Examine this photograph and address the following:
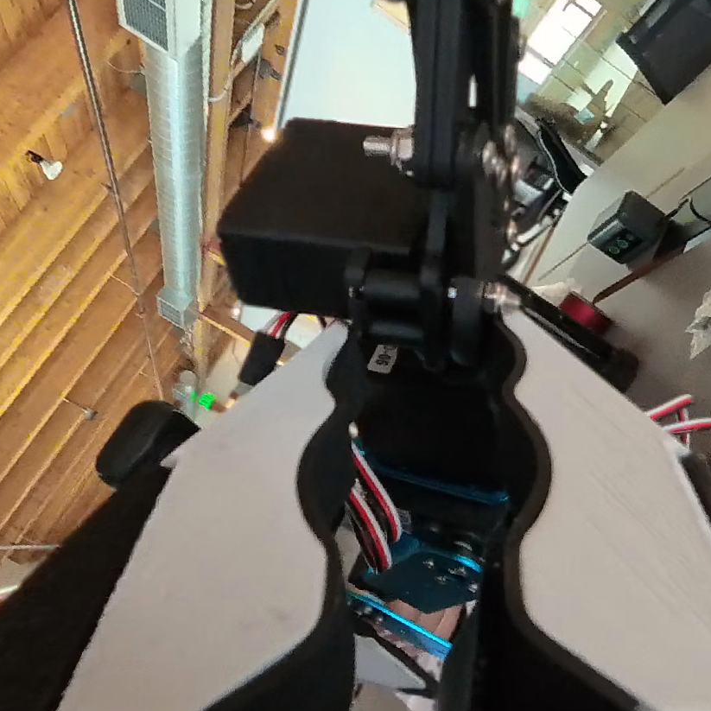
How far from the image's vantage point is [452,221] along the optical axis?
4.46 inches

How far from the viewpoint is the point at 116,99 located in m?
5.168

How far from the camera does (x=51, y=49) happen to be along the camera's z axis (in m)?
3.936

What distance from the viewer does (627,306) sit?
2.450 ft

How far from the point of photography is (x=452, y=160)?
0.105 meters

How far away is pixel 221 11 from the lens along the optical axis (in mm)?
4379

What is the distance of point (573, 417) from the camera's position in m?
0.098

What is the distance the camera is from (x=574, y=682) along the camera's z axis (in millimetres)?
63

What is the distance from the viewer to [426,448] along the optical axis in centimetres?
17.8
